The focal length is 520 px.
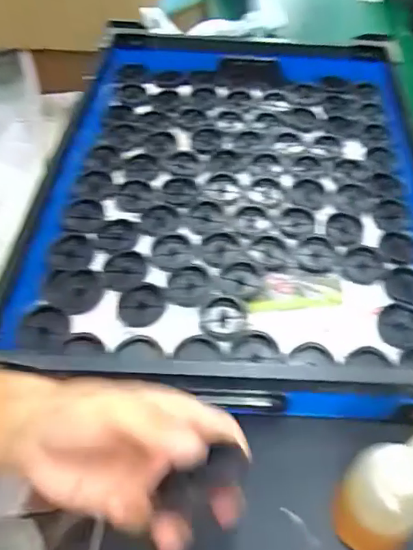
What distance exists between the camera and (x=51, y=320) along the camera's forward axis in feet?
1.748

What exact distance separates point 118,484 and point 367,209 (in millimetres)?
475

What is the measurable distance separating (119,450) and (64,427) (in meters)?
0.038

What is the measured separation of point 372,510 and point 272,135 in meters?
0.550

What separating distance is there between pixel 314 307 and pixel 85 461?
0.314 meters

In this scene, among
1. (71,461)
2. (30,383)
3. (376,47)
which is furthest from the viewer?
(376,47)

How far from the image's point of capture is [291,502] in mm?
433

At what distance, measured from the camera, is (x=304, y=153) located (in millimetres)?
730

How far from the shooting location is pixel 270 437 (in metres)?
0.468

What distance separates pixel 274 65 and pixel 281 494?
0.678 meters

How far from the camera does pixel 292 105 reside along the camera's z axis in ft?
2.629

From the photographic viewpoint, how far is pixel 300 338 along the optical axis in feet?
1.710

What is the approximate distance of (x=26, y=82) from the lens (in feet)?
3.812

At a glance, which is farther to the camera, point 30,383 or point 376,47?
point 376,47

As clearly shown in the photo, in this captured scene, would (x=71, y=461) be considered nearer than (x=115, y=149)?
Yes

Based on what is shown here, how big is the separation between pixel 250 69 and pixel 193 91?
0.107 meters

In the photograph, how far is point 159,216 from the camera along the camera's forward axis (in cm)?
64.9

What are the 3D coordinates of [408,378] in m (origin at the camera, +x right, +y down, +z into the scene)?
(0.168, 0.086, 0.417)

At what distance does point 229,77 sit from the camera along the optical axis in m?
0.847

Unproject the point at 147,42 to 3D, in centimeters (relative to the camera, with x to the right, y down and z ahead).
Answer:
(-9.0, -37.1, 85.7)

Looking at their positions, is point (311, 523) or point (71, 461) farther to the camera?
point (311, 523)

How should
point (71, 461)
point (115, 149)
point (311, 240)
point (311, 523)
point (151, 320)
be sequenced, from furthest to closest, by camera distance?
1. point (115, 149)
2. point (311, 240)
3. point (151, 320)
4. point (311, 523)
5. point (71, 461)

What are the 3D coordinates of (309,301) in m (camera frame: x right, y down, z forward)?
(0.112, 0.029, 0.555)
